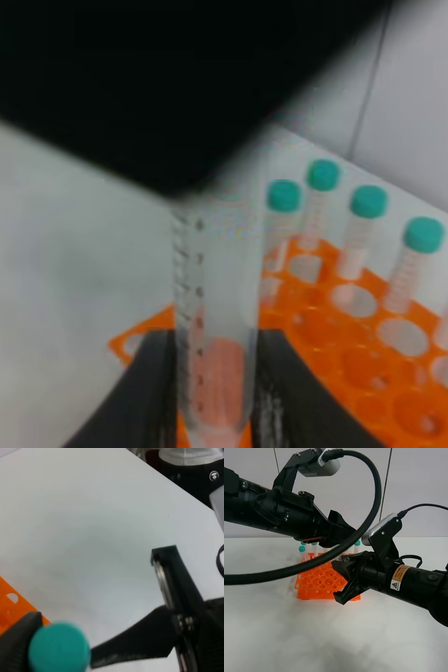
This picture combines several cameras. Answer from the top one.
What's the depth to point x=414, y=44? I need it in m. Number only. 0.498
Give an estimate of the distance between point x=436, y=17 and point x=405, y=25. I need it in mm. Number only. 28
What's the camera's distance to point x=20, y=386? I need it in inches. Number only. 3.9
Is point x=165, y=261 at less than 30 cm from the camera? No
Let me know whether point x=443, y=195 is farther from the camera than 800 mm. No
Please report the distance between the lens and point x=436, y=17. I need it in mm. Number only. 475
